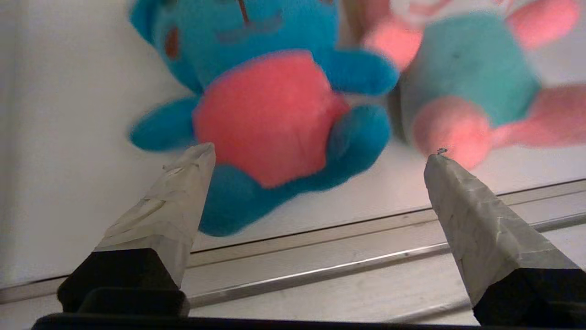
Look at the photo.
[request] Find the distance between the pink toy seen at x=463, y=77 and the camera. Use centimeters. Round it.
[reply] About 20 centimeters.
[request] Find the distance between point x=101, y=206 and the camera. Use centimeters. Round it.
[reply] About 22 centimeters.
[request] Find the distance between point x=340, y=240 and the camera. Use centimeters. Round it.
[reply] About 24 centimeters.
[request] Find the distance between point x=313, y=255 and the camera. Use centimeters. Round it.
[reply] About 23 centimeters.
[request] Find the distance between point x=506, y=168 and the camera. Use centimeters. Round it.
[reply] About 26 centimeters.
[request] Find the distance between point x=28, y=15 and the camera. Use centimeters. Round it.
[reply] About 21 centimeters.
